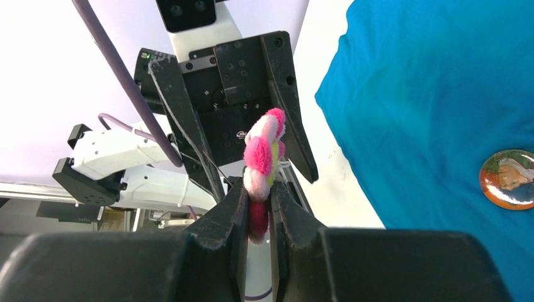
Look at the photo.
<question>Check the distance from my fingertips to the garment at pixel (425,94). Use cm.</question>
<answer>23.2cm</answer>
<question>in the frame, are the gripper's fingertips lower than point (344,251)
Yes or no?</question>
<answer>no</answer>
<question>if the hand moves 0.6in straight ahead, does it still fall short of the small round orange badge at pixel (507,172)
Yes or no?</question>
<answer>yes</answer>
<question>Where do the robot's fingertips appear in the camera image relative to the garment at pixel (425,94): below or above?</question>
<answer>below</answer>
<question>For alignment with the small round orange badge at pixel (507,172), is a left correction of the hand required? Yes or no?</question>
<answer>no</answer>
